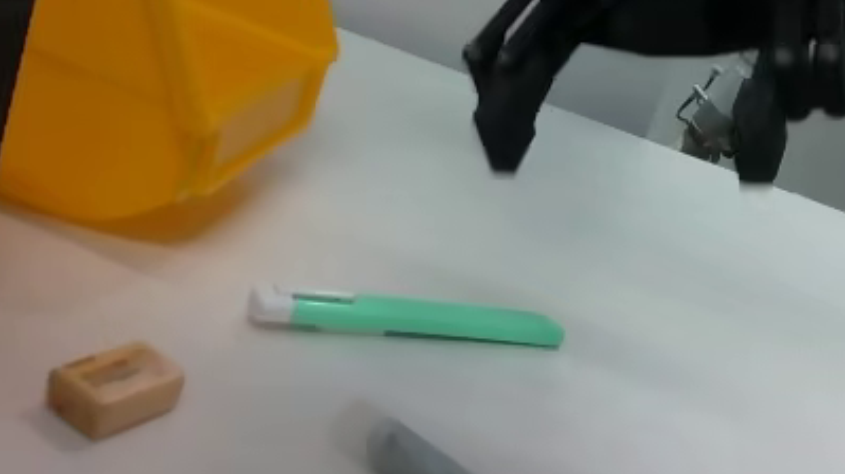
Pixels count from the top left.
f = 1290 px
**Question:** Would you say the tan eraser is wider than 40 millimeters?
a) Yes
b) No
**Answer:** b)

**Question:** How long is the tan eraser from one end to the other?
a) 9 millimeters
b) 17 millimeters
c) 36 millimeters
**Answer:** c)

